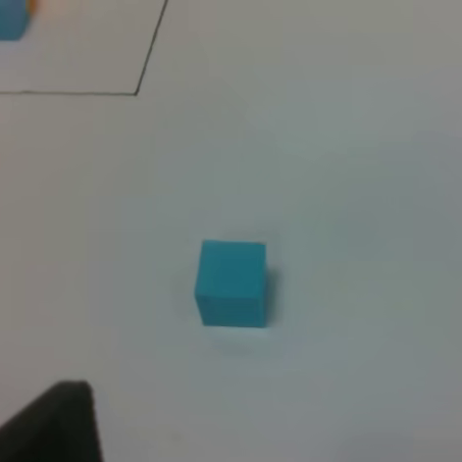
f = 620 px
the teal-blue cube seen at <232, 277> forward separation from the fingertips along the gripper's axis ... 9.5 inches
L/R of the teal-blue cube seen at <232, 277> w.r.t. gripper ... left
